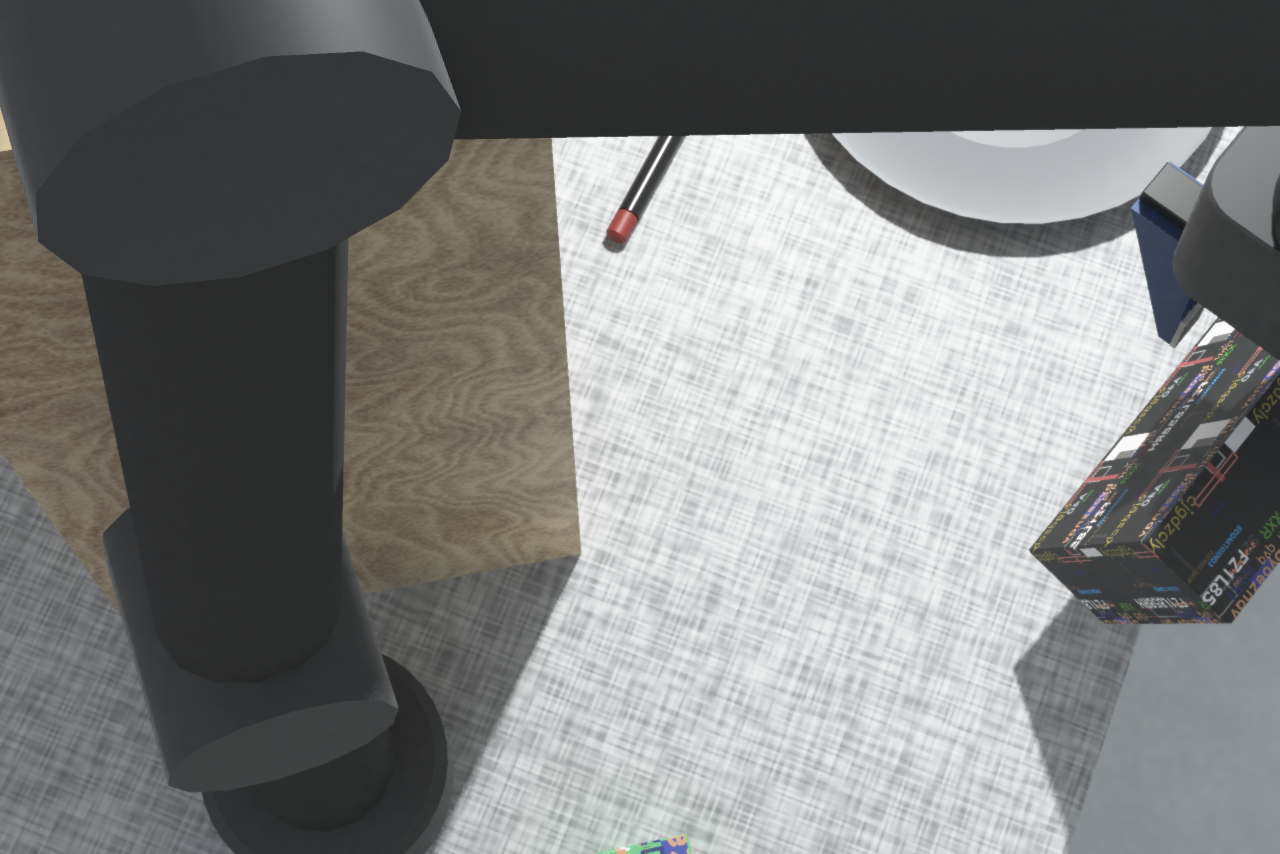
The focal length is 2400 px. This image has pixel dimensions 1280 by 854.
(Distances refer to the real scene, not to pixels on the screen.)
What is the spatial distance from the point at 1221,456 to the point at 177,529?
1.186 feet

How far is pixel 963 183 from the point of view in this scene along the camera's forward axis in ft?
2.942

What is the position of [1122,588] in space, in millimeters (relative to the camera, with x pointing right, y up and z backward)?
(157, -53, -780)

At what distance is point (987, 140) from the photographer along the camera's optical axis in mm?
913

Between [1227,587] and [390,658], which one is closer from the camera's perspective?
[1227,587]

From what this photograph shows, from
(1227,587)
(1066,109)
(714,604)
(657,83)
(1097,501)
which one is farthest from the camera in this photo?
(714,604)

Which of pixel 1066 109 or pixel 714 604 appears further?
pixel 714 604

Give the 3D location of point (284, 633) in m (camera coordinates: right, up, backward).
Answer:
(-0.086, -0.050, -0.582)

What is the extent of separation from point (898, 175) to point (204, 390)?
497 mm

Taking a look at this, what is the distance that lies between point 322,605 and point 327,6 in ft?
0.927

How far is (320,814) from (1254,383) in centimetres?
32.7

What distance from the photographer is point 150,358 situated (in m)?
0.431

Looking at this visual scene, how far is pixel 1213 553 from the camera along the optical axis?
2.425ft

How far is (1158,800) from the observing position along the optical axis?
1676mm

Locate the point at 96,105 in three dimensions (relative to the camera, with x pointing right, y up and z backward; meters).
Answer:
(-0.073, 0.043, -0.321)

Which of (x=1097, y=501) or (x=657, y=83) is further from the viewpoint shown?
(x=1097, y=501)

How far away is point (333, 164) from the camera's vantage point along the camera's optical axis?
13.85 inches

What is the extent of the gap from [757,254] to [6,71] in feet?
1.902

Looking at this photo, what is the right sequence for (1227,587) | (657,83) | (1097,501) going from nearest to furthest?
(657,83) < (1227,587) < (1097,501)

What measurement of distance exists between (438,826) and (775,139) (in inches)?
11.51

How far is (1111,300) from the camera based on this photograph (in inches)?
35.20

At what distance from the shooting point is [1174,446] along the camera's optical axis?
77.7 centimetres

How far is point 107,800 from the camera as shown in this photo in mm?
828
